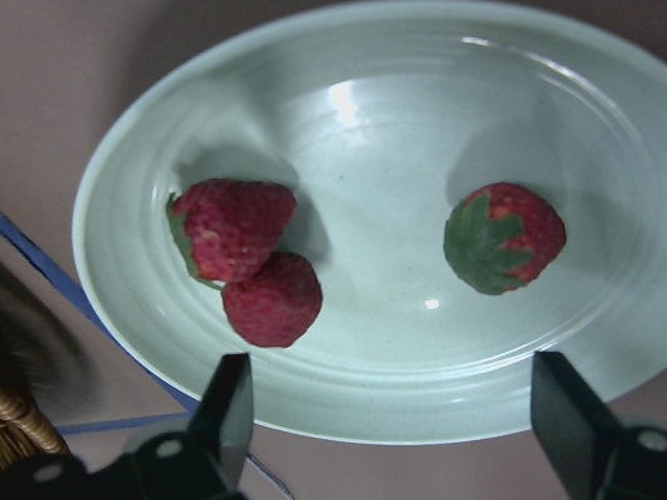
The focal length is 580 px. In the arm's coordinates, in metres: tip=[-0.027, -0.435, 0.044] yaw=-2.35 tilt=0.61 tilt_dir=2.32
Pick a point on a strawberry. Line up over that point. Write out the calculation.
Strawberry: at (505, 233)
Going straight down, the gripper lands at: (390, 243)
Error right in the image ~ 0.030 m
Error up in the image ~ 0.028 m
Image right, in the arm's axes = (cos(yaw), sin(yaw)) = (cos(-2.35), sin(-2.35)) = (-0.703, -0.711)
Image up, in the arm's axes = (-sin(yaw), cos(yaw)) = (0.711, -0.703)
Move = error right * image right + error up * image up = 0.030 * (-0.703, -0.711) + 0.028 * (0.711, -0.703) = (-0.001, -0.041) m
Goal = tip + move = (-0.027, -0.435) + (-0.001, -0.041) = (-0.028, -0.476) m
Distance to move = sqrt((-0.001)**2 + (-0.041)**2) = 0.041 m
Lined up before moving (within 0.02 m)? 0.041 >= 0.02, so no
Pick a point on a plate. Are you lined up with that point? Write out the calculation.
Plate: at (385, 106)
Going straight down, the gripper lands at: (390, 243)
Error right in the image ~ -0.002 m
Error up in the image ~ 0.055 m
Image right, in the arm's axes = (cos(yaw), sin(yaw)) = (cos(-2.35), sin(-2.35)) = (-0.703, -0.711)
Image up, in the arm's axes = (-sin(yaw), cos(yaw)) = (0.711, -0.703)
Move = error right * image right + error up * image up = -0.002 * (-0.703, -0.711) + 0.055 * (0.711, -0.703) = (0.041, -0.037) m
Goal = tip + move = (-0.027, -0.435) + (0.041, -0.037) = (0.014, -0.472) m
Distance to move = sqrt(0.041**2 + (-0.037)**2) = 0.055 m
Lined up (within 0.02 m)? 0.055 >= 0.02, so no
